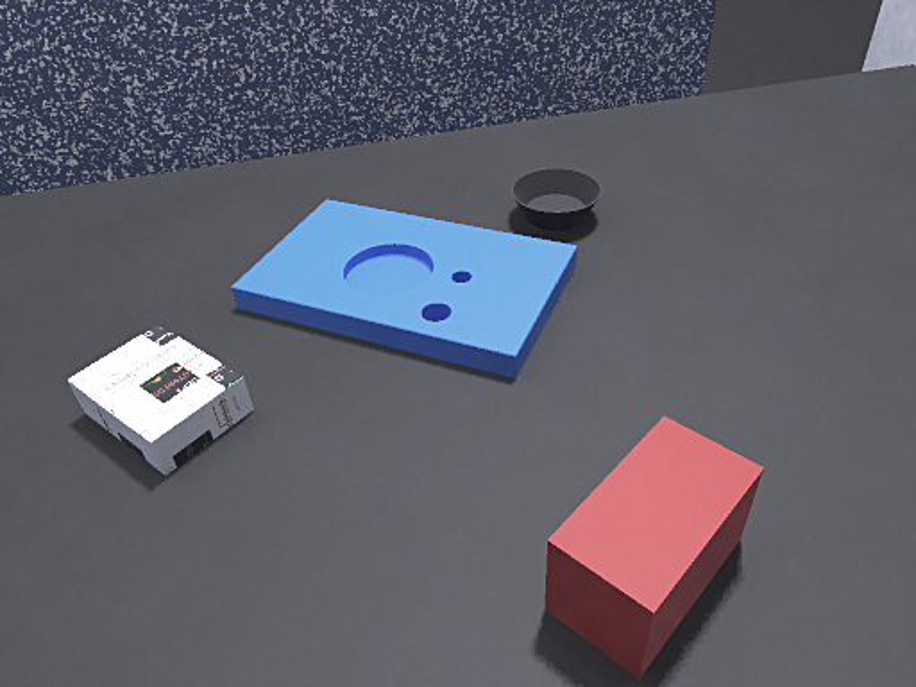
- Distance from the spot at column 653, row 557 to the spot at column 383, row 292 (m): 0.207
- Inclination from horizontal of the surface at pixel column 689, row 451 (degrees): 0
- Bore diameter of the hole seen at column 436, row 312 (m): 0.015
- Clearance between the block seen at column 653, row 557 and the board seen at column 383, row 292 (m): 0.080
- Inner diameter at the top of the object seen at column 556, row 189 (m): 0.050
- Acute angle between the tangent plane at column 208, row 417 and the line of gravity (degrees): 0
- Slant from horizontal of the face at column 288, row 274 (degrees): 0
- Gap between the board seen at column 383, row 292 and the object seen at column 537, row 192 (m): 0.021
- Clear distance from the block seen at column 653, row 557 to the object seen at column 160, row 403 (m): 0.154
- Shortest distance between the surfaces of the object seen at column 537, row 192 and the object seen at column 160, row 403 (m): 0.187
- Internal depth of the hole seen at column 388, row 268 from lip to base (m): 0.007
